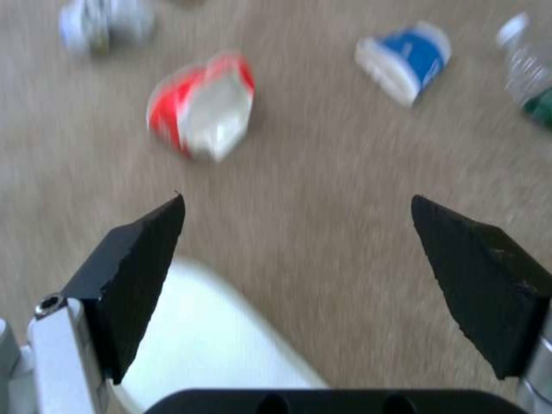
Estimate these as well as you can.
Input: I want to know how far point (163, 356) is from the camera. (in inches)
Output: It's 9.2 inches away.
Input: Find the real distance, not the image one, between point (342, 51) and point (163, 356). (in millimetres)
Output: I'd say 419 millimetres.
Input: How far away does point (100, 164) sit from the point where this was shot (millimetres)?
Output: Roughly 373 millimetres.
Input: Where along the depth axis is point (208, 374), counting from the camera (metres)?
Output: Somewhere near 0.224 metres.
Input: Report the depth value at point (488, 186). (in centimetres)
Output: About 32.8 centimetres from the camera.
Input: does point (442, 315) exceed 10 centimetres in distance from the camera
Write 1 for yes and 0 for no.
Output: 1
